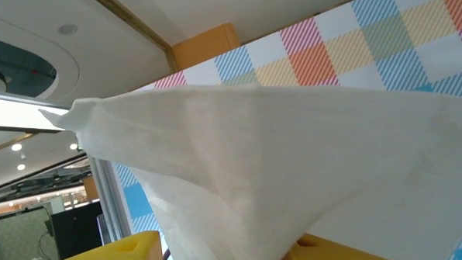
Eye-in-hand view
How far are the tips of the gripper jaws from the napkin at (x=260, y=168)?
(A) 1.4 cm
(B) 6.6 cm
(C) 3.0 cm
C
